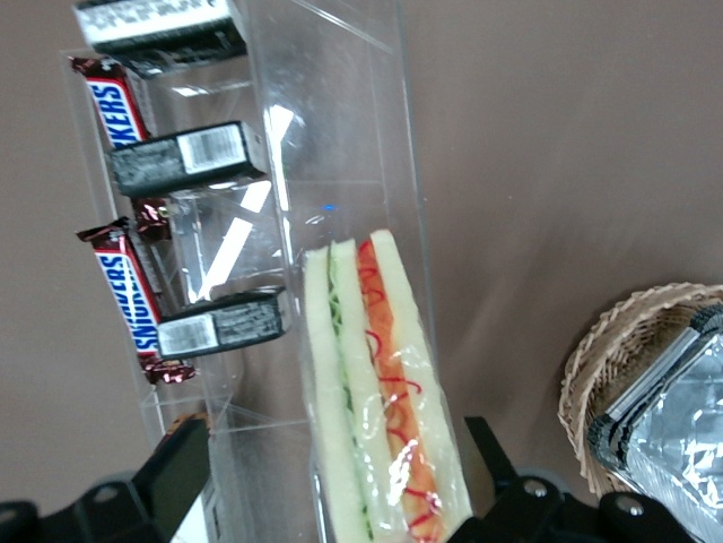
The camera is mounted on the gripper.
Q: Please give distance of the point at (x=589, y=24) from the point at (x=594, y=105). Answer in centimetres. Round it.
A: 7 centimeters
Q: How far is the point at (x=116, y=321) from the point at (x=554, y=137), in centimetres? Round it.
A: 42 centimeters
Q: I need to know which of the point at (x=97, y=472) and the point at (x=384, y=29) is farther from the camera.
A: the point at (x=97, y=472)
